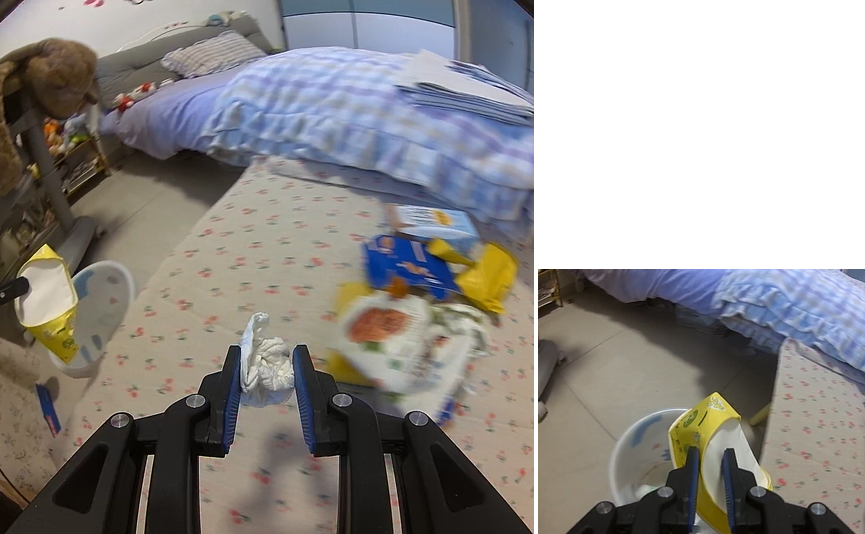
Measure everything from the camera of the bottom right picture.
[request] Tell me whether the point at (630,363) is closer to the camera than the point at (771,359).
A: Yes
B: No
[reply] A: Yes
[request] I want to know how far the point at (787,467) is from the camera.
A: 4.0 inches
B: 9.5 inches
C: 6.2 inches
D: 2.6 inches
[reply] B: 9.5 inches
[request] Of the crushed yellow carton located at (700,424) and the white trash bin located at (631,454), which one is farther from the camera?
A: the crushed yellow carton
B: the white trash bin
[reply] B: the white trash bin
[request] farther from camera: the point at (783,281) than the point at (667,278)?
A: No
B: Yes
[reply] A: No
[request] Estimate the extra distance from the camera to the point at (803,299) compared with the point at (775,391).
A: 1.0 inches
B: 2.9 inches
C: 4.9 inches
D: 1.8 inches
[reply] B: 2.9 inches
[request] What is the distance between the crushed yellow carton located at (700,424) and the white trash bin located at (631,454), measured point to point?
A: 29.8 inches
B: 14.4 inches
C: 7.0 inches
[reply] C: 7.0 inches
